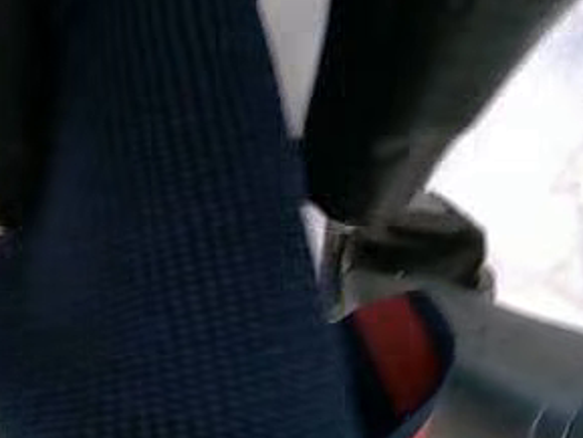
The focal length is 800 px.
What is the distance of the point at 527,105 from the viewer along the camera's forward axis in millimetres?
827

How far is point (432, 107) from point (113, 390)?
37 mm

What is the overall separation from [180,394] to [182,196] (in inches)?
0.64

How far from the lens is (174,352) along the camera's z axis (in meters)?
0.07

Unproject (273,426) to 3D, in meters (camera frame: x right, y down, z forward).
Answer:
(-0.002, 0.017, 0.067)

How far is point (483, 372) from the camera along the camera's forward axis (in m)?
0.35

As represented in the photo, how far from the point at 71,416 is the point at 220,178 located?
0.03 metres

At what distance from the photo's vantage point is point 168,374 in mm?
67

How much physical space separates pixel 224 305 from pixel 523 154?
2.649 ft

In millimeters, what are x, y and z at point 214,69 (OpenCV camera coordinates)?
(-6, -13, 68)

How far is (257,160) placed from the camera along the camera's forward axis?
6.9 cm

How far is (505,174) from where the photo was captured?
84.3 centimetres

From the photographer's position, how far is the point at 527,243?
86.2cm

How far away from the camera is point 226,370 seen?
0.07m

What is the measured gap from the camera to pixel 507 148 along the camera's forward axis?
83.6 cm

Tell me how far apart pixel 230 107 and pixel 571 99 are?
814 mm

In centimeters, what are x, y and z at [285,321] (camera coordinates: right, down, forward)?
(-0.1, 0.9, 6.9)

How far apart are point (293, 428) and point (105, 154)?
0.03 m
